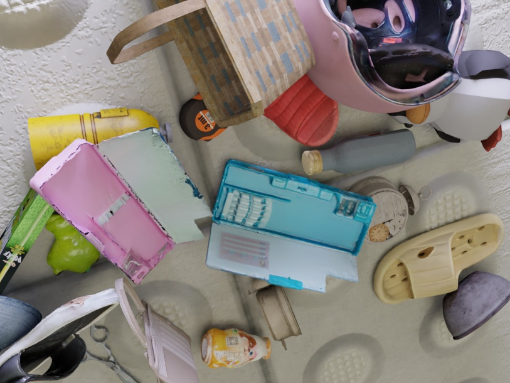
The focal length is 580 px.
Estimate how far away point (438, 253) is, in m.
0.952
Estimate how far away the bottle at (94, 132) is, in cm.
71.6
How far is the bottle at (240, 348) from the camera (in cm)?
92.5
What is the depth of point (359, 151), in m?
0.822
